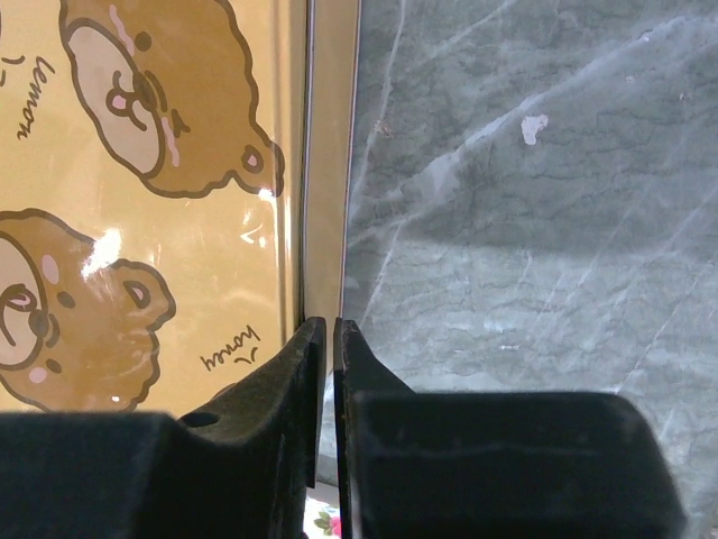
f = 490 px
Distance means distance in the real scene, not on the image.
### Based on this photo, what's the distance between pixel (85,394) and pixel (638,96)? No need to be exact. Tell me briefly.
Close to 20 cm.

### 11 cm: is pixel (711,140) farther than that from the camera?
Yes.

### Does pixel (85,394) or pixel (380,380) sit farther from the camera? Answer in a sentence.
It would be pixel (85,394).

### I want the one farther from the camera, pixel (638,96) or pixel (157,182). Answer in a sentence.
Pixel (638,96) sits farther back.

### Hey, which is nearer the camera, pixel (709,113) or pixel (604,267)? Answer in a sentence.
The closer one is pixel (709,113).

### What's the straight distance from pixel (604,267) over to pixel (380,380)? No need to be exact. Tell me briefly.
approx 11 cm

